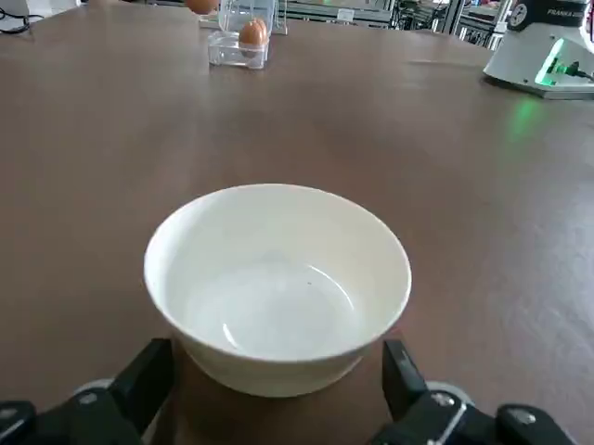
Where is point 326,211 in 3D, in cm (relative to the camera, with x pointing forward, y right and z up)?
(19.7, 1.5, 0.9)

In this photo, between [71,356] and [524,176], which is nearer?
[71,356]

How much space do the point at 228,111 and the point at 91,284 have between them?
29.7cm

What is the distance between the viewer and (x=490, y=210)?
30.6 cm

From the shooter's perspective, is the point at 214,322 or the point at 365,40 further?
the point at 365,40

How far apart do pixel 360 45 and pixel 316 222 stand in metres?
0.870

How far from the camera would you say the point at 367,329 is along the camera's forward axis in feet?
0.555

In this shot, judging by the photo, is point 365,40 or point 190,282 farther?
point 365,40

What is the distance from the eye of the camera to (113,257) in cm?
21.5

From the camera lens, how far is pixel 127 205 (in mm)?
259

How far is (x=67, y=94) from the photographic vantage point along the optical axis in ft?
1.415

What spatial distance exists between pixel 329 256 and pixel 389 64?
701 millimetres

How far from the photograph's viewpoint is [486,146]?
1.418 ft

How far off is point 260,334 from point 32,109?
0.382 meters

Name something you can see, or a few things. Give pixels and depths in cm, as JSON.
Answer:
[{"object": "bowl", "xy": [278, 278], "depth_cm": 19.9}]

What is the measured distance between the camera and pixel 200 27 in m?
0.912

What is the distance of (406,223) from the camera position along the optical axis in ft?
0.907

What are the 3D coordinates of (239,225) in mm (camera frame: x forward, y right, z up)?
(194, -32, 1)
